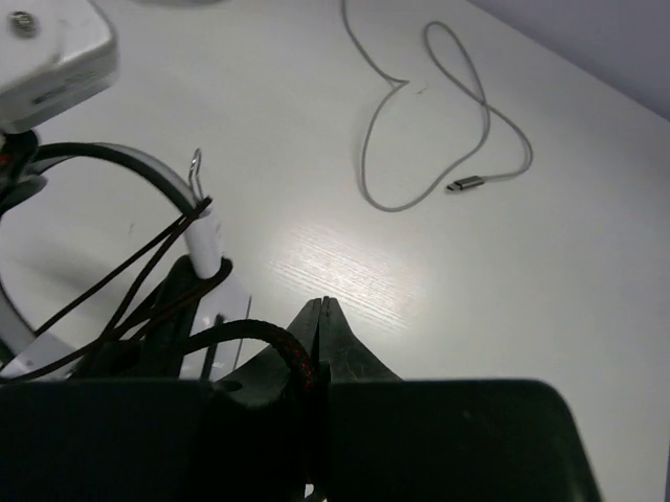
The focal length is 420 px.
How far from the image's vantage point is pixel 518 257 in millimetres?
507

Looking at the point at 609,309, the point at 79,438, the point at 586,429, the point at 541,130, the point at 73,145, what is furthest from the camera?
the point at 541,130

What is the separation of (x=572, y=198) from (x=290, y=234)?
0.39 metres

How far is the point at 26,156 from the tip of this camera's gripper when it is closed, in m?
0.13

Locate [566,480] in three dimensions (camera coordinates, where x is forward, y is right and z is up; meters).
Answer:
(0.029, 0.016, -0.016)

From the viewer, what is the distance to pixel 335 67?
0.51 metres

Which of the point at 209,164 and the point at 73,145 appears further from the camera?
the point at 209,164

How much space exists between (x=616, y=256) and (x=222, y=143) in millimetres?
523

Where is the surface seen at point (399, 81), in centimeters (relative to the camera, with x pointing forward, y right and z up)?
(52.7, 8.0, 22.1)

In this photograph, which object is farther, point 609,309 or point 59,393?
point 609,309

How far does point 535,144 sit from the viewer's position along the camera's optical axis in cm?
56.1

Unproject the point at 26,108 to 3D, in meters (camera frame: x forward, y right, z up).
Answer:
(0.118, -0.089, 0.042)

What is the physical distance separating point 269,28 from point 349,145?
175 millimetres

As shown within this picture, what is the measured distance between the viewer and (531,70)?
0.59 meters

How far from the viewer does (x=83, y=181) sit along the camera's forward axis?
0.40 meters

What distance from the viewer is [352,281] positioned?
44.5 cm

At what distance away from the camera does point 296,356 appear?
0.09 m

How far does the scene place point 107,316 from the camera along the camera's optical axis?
0.38m

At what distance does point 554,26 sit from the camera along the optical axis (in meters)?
0.59

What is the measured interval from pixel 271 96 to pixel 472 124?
26.2 centimetres

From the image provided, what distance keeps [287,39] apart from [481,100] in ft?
0.87

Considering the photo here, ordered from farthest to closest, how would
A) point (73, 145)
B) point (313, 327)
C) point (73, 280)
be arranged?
point (73, 280) > point (73, 145) > point (313, 327)

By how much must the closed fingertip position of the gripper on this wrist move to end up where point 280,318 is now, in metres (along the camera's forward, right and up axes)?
(0.267, -0.052, -0.046)

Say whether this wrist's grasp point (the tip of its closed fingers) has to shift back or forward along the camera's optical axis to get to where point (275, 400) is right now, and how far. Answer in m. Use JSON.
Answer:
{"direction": "back", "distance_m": 0.097}

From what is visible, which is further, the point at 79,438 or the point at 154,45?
the point at 154,45

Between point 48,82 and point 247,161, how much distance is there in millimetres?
340

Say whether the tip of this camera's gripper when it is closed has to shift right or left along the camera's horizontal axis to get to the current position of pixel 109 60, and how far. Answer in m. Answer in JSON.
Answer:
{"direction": "left", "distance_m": 0.064}
